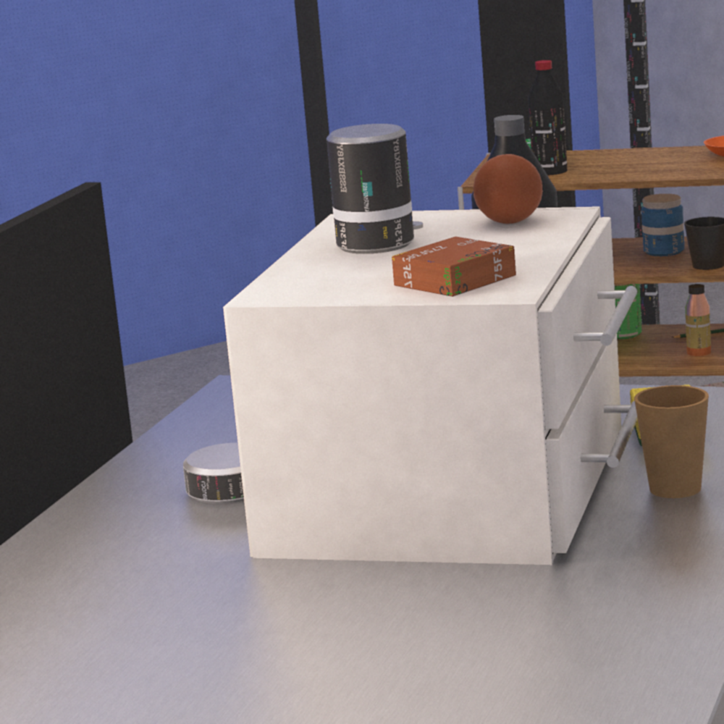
The cup at pixel (672, 438): more than 0.77 m from the lens or not? Return JSON.
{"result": true}
Let me check the distance from the ball at pixel (507, 189) to the can at pixel (214, 474). In meters, please. Return JSON.
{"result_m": 0.39}
Please determine whether the can at pixel (214, 474) is closer to the camera than the spot at (175, 221). Return JSON.
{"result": true}
What distance separates the ball at pixel (507, 189) from the camera? In meters, please. Return JSON.
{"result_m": 1.97}
Where along the depth axis is the spot at (476, 413), counting from the camera? In meters, please. Return JSON.
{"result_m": 1.77}
Depth estimate for the spot at (689, 406), please. In meters, please. Return JSON.
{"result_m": 1.89}
What is the distance between the camera and the spot at (529, 542)? In meters, please. Return JSON.
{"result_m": 1.80}
